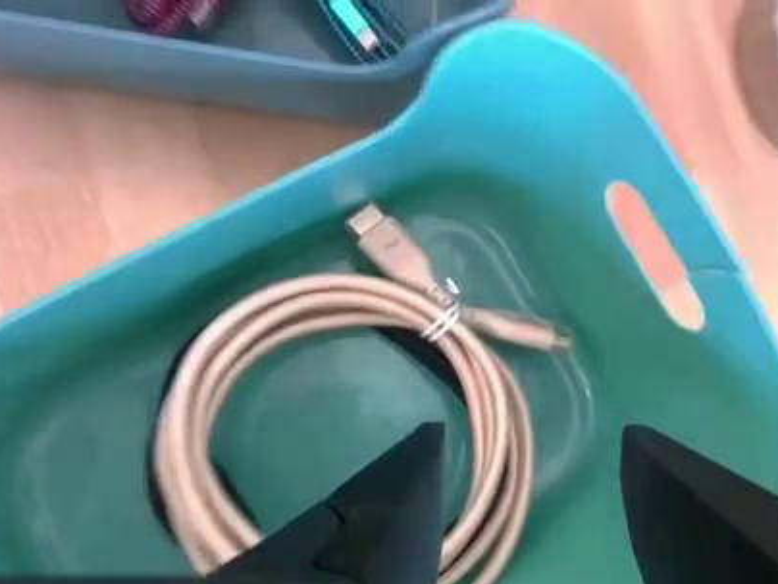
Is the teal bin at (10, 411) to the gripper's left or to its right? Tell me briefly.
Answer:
Hmm, left.
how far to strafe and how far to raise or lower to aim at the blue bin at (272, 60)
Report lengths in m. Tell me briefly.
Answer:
Move the gripper 0.082 m left and 0.071 m up.
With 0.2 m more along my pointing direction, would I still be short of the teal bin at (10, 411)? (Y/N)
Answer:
N
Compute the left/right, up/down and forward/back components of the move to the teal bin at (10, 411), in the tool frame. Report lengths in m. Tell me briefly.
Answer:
Go 0.182 m left, 0.047 m down and 0.107 m forward.
